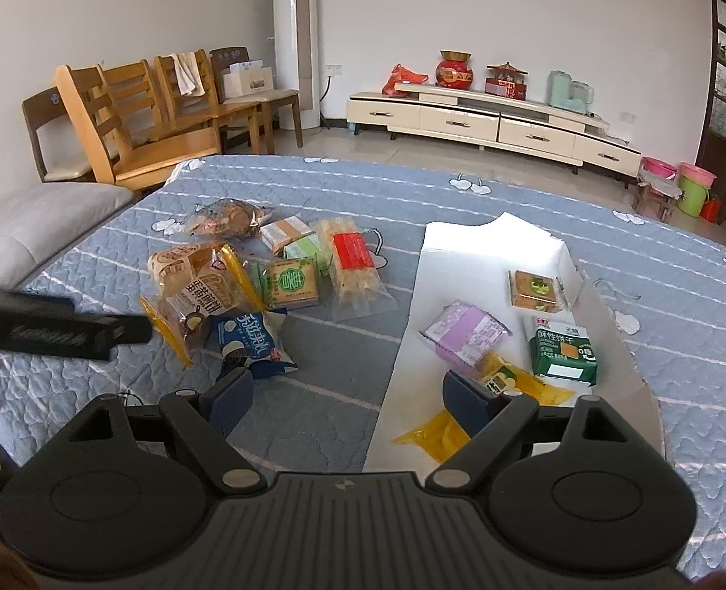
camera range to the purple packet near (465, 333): 264 mm
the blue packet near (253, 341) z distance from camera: 231 mm
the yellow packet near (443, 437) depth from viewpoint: 200 mm
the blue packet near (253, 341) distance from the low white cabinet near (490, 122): 2425 mm
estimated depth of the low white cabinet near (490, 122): 2117 mm
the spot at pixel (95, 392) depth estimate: 216 mm
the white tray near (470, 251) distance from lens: 359 mm
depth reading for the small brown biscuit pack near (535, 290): 306 mm
